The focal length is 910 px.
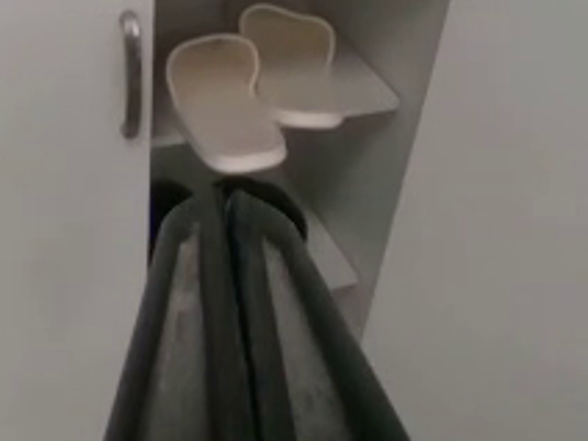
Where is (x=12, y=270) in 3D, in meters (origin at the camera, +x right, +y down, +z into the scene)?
(-0.196, 0.034, 0.612)

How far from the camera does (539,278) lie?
2.376 ft

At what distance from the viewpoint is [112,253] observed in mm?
646

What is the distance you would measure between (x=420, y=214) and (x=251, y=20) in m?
0.209

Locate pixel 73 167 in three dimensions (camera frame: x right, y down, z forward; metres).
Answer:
(-0.144, -0.034, 0.580)

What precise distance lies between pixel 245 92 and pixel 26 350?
26.4 cm

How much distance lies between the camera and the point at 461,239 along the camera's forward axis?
74.8 centimetres

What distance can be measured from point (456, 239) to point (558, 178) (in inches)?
4.11

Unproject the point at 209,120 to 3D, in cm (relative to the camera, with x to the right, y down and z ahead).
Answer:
(-6.5, -7.4, 68.3)

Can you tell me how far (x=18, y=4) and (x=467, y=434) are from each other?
56.4 centimetres

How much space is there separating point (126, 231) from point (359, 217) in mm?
285

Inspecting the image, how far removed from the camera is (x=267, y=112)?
0.702 metres

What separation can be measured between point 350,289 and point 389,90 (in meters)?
0.203

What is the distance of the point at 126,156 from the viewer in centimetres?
59.5

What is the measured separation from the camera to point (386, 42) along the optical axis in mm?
771

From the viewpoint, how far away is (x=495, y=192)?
711 mm

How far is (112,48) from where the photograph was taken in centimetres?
53.8

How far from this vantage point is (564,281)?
71.3cm
